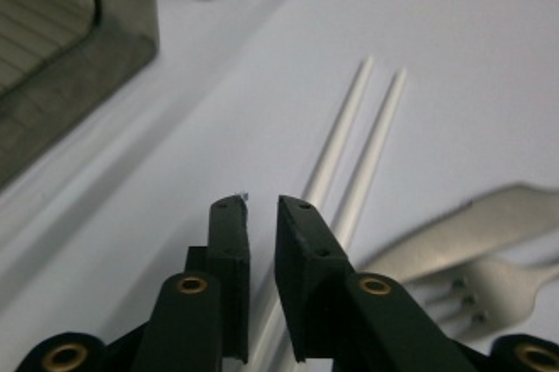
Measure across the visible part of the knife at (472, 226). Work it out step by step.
Physical size ≈ 1.9 cm
Edges: (465, 206), (482, 254)
Size in pixels = √((482 − 465)² + (254 − 206)²) = 51 px
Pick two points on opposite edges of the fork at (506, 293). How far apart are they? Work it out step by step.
Physical size ≈ 2.3 cm
Edges: (493, 256), (516, 322)
Size in pixels = √((516 − 493)² + (322 − 256)²) = 70 px
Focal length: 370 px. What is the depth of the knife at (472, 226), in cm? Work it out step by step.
Depth = focal length × physical size ÷ size in pixels = 370 × 1.9 ÷ 51 = 13.8 cm
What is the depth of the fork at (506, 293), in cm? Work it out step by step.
Depth = focal length × physical size ÷ size in pixels = 370 × 2.3 ÷ 70 = 12.2 cm
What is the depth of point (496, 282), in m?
0.130
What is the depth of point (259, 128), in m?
0.156
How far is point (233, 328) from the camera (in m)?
0.073
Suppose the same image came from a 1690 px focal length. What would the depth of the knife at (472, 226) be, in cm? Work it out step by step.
Depth = focal length × physical size ÷ size in pixels = 1690 × 1.9 ÷ 51 = 63.0 cm
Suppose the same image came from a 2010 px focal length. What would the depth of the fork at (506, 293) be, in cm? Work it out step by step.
Depth = focal length × physical size ÷ size in pixels = 2010 × 2.3 ÷ 70 = 66.0 cm
